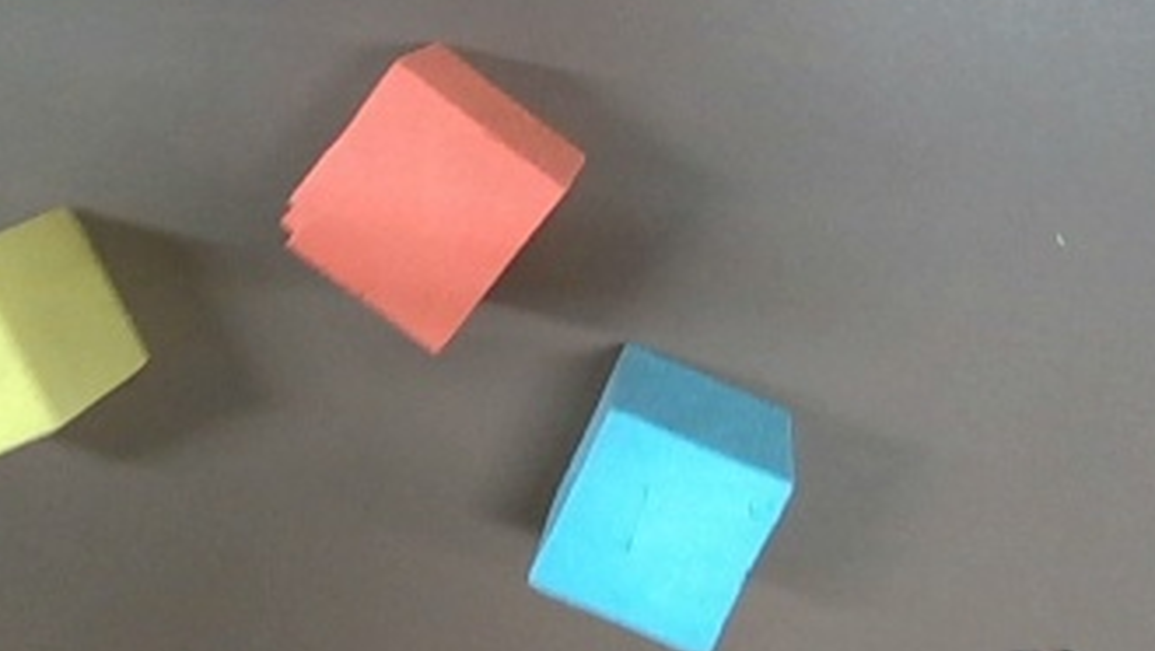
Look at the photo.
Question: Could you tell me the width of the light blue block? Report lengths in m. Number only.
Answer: 0.062

